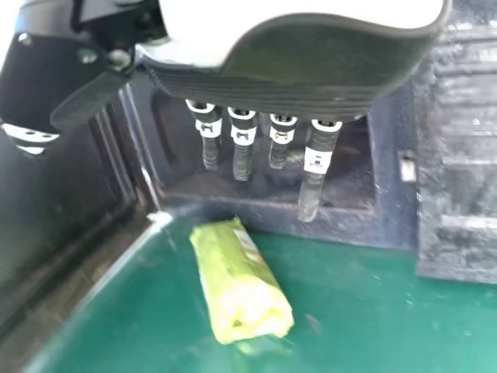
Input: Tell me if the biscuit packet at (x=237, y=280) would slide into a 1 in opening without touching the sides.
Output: Nope.
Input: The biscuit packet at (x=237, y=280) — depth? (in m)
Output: 0.185 m.
